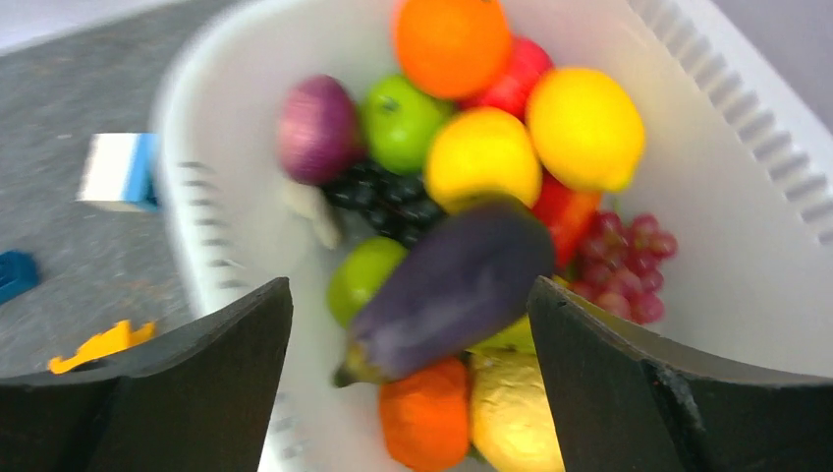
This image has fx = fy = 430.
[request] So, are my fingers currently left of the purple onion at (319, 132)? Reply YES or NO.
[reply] NO
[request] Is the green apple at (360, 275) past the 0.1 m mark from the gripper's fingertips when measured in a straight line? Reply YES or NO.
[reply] YES
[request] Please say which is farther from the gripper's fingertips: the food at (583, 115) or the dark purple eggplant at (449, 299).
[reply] the food
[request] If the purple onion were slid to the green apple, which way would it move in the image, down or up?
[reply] down
